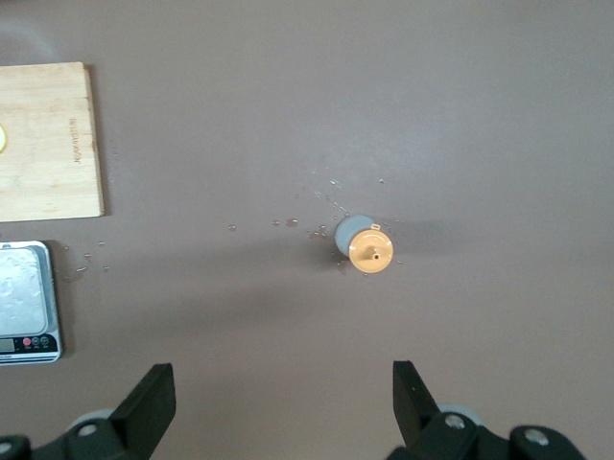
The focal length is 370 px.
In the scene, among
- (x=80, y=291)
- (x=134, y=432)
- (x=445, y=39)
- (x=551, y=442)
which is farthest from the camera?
(x=80, y=291)

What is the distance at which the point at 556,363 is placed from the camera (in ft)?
2.049

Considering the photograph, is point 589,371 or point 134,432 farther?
point 589,371

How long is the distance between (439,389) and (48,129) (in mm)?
770

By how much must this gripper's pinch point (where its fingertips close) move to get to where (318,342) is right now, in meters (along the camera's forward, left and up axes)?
(0.462, -0.026, -0.128)

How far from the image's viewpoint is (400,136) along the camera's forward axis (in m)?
0.590

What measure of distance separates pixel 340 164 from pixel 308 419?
1.440 feet

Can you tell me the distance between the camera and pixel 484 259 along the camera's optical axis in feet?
1.995

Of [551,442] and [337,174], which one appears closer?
[551,442]

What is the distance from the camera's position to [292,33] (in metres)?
0.576

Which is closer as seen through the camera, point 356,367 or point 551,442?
point 551,442

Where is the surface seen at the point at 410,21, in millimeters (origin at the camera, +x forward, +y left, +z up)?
(572, -157, 327)

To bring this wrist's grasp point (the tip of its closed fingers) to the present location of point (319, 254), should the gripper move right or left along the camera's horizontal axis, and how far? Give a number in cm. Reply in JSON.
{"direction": "right", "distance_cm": 2.8}

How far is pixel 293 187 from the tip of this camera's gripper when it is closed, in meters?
0.457

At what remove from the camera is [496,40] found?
57.2cm

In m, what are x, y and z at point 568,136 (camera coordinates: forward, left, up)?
(0.585, -0.413, 0.152)

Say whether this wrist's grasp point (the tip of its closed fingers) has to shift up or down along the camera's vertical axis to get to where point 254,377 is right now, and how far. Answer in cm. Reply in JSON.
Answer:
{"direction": "down", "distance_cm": 19.0}

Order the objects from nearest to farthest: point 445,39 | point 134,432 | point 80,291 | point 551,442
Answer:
point 551,442 < point 134,432 < point 445,39 < point 80,291

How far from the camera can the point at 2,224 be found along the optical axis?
612mm

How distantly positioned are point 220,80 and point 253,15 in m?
0.111

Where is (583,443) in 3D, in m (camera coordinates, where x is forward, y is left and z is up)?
(0.638, -0.475, -0.367)

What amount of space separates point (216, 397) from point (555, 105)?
0.737m

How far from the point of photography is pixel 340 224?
1.983ft

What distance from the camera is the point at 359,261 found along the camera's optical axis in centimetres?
44.6

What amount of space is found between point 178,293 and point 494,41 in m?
0.648

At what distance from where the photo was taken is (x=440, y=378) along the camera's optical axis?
63.0 centimetres

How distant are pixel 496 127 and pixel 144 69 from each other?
1.862 ft
